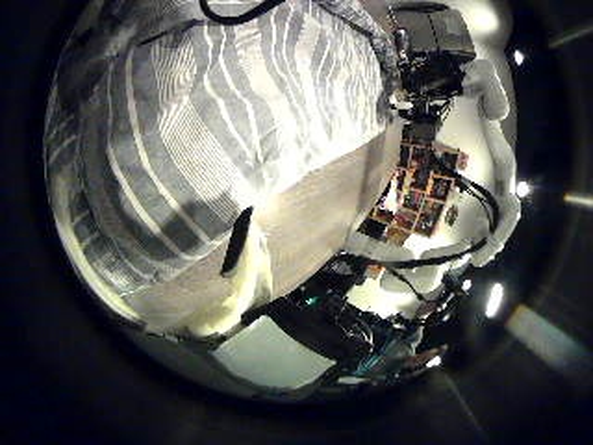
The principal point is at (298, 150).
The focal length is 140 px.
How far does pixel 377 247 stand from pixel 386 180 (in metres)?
0.319

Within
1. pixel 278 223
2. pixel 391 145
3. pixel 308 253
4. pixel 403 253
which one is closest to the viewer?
pixel 278 223

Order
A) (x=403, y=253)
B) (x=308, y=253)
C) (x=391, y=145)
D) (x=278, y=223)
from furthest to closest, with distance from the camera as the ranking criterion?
(x=391, y=145) > (x=403, y=253) > (x=308, y=253) > (x=278, y=223)

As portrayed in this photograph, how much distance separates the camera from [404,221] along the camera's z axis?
200.2 cm

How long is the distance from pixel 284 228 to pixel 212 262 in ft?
0.319

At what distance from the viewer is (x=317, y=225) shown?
0.224 metres

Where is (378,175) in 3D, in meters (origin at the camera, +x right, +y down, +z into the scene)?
(0.286, 0.090, 0.454)

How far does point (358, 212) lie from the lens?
0.373 meters

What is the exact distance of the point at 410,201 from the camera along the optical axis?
186.1 cm

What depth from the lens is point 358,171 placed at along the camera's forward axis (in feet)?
0.996

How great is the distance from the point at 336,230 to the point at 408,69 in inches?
16.05

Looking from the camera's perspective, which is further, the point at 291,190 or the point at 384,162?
the point at 384,162

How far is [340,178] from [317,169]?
74mm

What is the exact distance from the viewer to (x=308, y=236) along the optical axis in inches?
8.36

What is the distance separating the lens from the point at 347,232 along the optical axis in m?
0.344

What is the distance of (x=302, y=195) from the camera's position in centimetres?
18.3

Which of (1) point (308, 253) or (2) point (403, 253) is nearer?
(1) point (308, 253)

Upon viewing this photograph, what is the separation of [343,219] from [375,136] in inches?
8.51

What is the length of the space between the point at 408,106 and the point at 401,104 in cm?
1.7

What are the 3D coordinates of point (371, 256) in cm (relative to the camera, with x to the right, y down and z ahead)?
(25.3, 37.1, 37.4)

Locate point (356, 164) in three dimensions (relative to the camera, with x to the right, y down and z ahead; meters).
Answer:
(0.125, 0.030, 0.288)

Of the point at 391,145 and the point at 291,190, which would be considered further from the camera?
the point at 391,145

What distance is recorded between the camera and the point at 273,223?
6.08 inches
